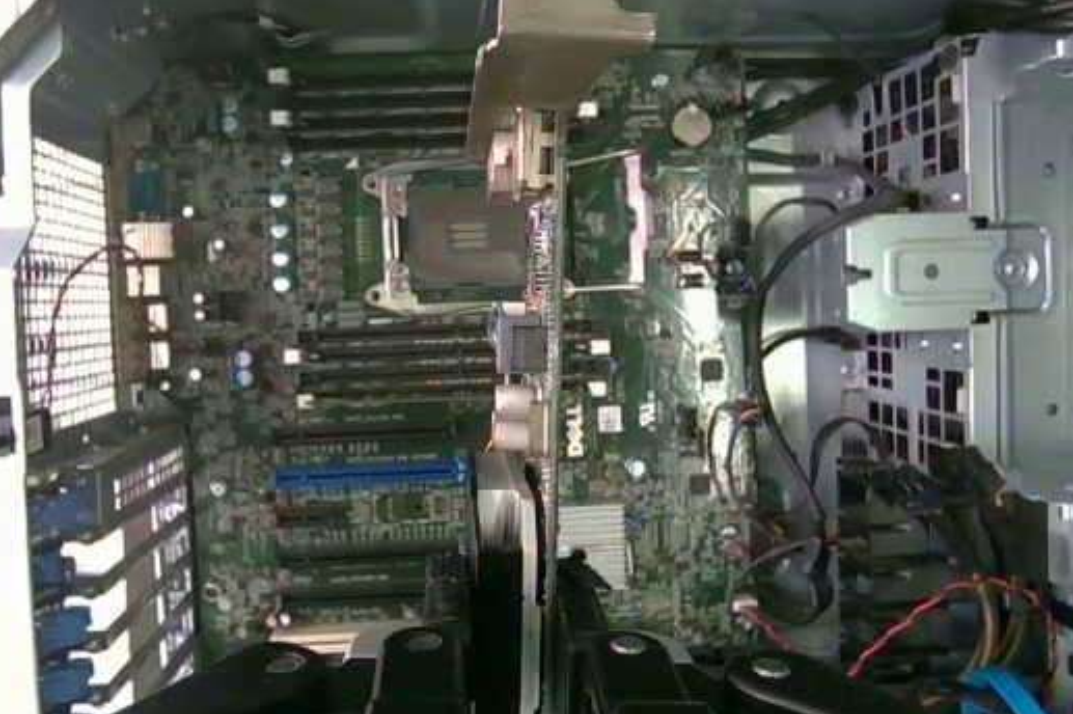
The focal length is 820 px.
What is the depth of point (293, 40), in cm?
38.1
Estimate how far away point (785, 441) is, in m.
0.423
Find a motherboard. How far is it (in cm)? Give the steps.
Position in the image: (339, 281)
Edges: (135, 359), (738, 339)
Size in pixels = sqrt((738 - 135)^2 + (359 - 339)^2) = 603 px
Real size ≈ 29.7 cm
Depth = focal length * real size / size in pixels = 820 * 29.7 / 603 = 40.4 cm
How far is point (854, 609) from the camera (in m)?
0.366
